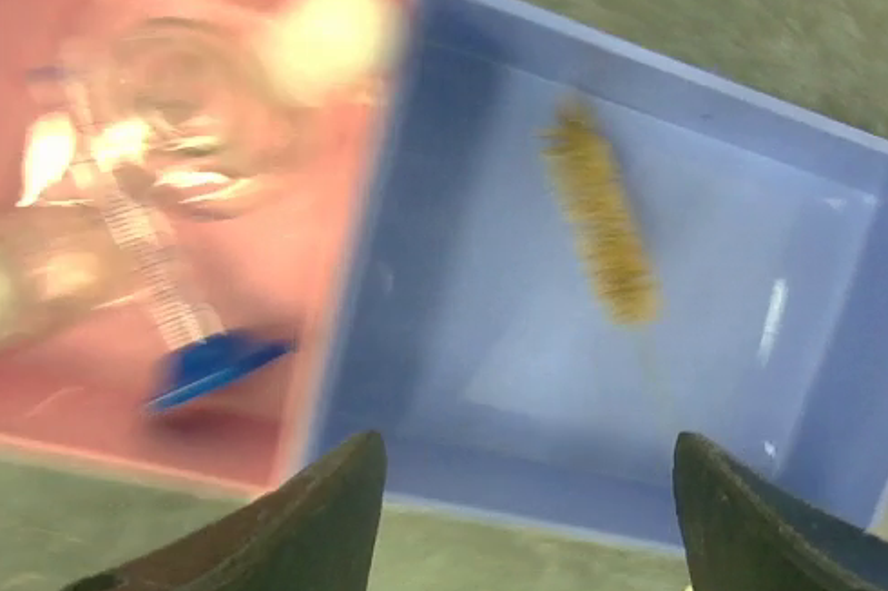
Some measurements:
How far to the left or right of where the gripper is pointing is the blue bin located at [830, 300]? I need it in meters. Right: 0.142 meters.
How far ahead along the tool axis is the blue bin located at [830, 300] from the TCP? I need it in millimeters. 154 millimeters.
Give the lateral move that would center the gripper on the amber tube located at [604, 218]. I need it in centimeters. Right: 3.2 centimeters.
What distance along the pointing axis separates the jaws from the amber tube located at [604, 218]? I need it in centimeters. 15.8 centimeters.
